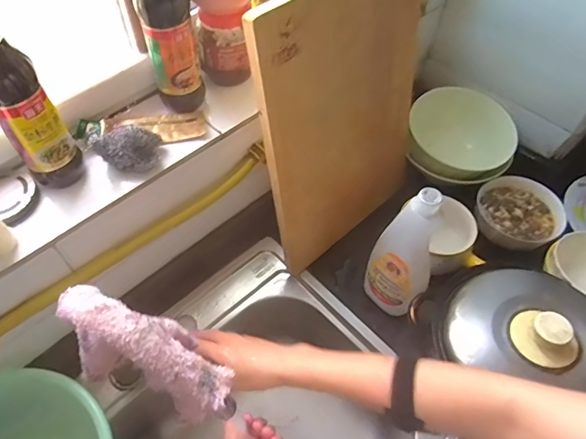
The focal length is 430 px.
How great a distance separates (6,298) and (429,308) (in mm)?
607

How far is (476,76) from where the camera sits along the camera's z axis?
36.14 inches

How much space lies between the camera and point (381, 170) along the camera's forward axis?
0.764m

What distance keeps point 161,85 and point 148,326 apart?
36.7 cm

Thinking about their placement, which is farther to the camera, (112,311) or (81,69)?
(81,69)

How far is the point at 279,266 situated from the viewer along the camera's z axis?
2.481 ft

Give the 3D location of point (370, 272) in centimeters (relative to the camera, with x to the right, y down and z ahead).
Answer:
(11.9, 8.2, 68.6)

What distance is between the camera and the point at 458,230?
2.566ft

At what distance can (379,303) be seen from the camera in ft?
2.359

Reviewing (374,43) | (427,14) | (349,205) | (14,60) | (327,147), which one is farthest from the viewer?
(427,14)

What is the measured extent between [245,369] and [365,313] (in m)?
0.284

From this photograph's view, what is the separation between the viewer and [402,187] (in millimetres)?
825

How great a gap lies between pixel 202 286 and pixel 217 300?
3.8 centimetres

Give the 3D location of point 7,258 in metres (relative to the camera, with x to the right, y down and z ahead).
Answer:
(-0.321, 0.044, 0.462)

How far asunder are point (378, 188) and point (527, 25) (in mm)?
406

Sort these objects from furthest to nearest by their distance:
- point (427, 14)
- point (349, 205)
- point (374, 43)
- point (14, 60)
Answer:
point (427, 14) > point (349, 205) > point (374, 43) > point (14, 60)

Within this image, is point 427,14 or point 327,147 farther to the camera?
point 427,14

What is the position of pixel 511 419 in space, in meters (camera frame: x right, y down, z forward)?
(0.168, 0.155, 0.351)

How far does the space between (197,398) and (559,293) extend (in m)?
0.510

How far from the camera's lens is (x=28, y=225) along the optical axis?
1.598 ft

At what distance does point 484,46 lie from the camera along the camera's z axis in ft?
2.928

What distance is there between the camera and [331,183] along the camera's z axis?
2.269 ft

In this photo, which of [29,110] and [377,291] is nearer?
[29,110]
